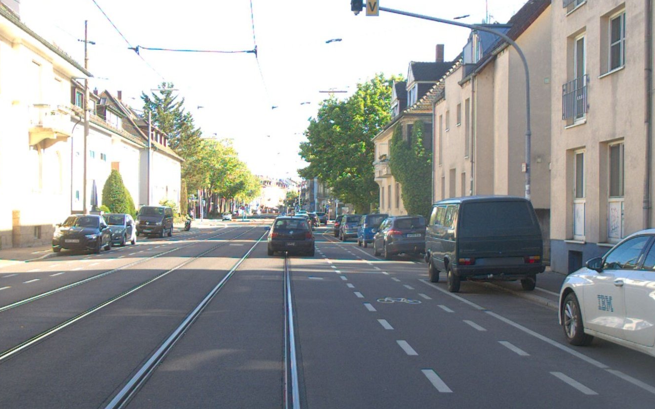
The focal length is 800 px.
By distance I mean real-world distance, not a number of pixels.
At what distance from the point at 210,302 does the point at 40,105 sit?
80.8 feet

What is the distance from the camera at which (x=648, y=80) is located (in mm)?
15804

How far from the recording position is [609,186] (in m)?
18.3

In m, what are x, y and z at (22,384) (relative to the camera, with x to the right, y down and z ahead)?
(-2.73, 1.54, 7.07)

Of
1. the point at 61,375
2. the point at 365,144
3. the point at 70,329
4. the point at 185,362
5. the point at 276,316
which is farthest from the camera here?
the point at 365,144

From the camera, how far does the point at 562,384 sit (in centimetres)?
755

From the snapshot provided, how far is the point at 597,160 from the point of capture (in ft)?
60.6

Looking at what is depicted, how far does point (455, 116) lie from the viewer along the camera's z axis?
33736 millimetres

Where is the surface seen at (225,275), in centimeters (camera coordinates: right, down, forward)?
(-256, 169, 2004)

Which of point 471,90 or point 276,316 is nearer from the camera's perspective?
point 276,316

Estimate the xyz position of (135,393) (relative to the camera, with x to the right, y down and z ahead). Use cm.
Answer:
(-168, 158, 694)

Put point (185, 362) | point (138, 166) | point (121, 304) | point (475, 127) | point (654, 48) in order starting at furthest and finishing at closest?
point (138, 166) → point (475, 127) → point (654, 48) → point (121, 304) → point (185, 362)

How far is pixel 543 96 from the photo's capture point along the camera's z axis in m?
27.9

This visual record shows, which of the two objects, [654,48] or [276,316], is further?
[654,48]

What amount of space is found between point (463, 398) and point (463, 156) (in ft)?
85.2

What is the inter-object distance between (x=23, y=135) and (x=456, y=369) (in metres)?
28.6

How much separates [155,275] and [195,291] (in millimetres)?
4391

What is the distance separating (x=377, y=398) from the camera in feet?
22.3

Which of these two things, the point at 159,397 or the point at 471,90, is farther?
the point at 471,90

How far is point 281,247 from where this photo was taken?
28.2 metres

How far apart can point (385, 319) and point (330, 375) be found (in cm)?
436

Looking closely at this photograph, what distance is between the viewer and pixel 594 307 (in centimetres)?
934

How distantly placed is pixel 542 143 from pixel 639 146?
11.6 m
